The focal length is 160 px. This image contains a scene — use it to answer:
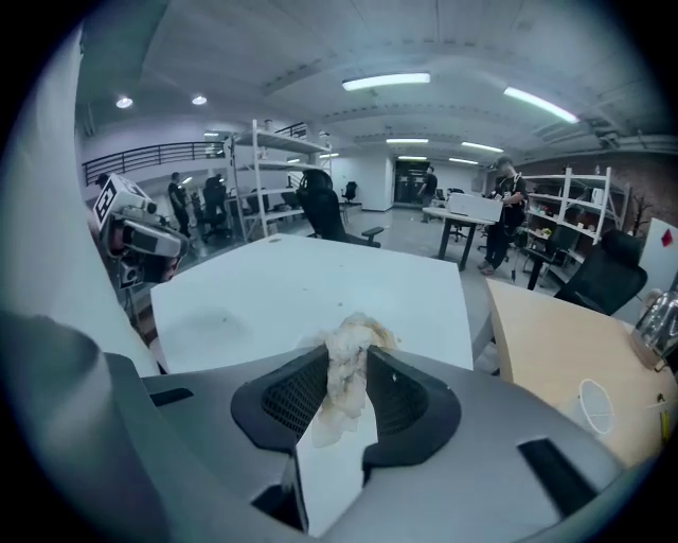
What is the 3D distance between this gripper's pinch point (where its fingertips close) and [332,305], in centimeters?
19.4

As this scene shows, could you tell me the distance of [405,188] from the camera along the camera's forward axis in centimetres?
625.1

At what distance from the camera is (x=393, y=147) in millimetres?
5363

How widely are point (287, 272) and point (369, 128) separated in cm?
561.6

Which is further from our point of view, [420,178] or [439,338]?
[420,178]

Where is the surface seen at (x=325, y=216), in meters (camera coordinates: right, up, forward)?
(-0.148, 0.381, 1.107)

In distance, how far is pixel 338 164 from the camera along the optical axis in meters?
6.183

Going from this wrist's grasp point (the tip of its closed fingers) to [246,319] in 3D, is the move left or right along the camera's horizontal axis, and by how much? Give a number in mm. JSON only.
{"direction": "left", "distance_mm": 177}

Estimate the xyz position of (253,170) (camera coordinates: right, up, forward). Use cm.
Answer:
(-134.7, 145.1, 191.5)

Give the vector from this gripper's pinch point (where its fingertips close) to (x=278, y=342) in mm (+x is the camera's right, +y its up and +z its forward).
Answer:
(-97, -57, 115)

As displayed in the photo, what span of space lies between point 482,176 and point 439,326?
7504 mm

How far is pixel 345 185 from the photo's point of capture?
6497 mm

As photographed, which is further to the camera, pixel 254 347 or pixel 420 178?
pixel 420 178

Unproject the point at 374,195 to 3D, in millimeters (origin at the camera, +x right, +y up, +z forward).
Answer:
(1174, 3127, 6321)

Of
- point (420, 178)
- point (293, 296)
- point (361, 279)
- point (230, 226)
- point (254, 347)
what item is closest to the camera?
point (254, 347)

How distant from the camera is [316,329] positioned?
0.248 meters

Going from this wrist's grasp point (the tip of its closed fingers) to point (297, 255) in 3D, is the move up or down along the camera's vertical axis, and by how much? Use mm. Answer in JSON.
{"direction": "up", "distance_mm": 104}

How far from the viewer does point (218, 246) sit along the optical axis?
2.516 meters

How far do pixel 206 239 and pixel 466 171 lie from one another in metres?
8.490

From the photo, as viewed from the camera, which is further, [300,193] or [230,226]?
[230,226]

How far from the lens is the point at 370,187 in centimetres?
622.1

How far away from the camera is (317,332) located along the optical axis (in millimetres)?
242

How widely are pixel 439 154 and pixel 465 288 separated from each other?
5899mm

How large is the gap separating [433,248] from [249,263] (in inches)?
120.43

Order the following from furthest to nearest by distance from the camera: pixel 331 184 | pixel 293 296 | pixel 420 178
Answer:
1. pixel 420 178
2. pixel 331 184
3. pixel 293 296

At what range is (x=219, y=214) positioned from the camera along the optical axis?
2.738 meters

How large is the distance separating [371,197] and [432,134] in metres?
3.351
